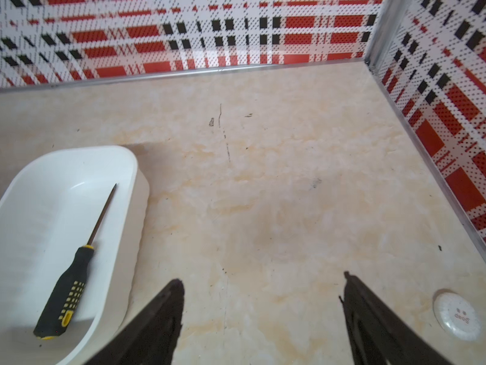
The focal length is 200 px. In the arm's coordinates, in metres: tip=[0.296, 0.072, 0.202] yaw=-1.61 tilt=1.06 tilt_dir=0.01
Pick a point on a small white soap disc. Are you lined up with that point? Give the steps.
Small white soap disc: at (456, 311)
Spot straight below the gripper: (270, 313)
Error right in the picture ≈ 0.221 m
Error up in the picture ≈ 0.001 m
Picture right, in the arm's axes = (cos(yaw), sin(yaw)) = (cos(-1.61), sin(-1.61)) = (-0.039, -0.999)
Picture up, in the arm's axes = (-sin(yaw), cos(yaw)) = (0.999, -0.039)
Move = error right × picture right + error up × picture up = 0.221 × (-0.039, -0.999) + 0.001 × (0.999, -0.039) = (-0.008, -0.221) m
Goal = tip + move = (0.296, 0.072) + (-0.008, -0.221) = (0.288, -0.149) m
Length of the move = √((-0.008)² + (-0.221)²) = 0.221 m
Lined up (within 0.02 m)? 0.221 ≥ 0.02, so no
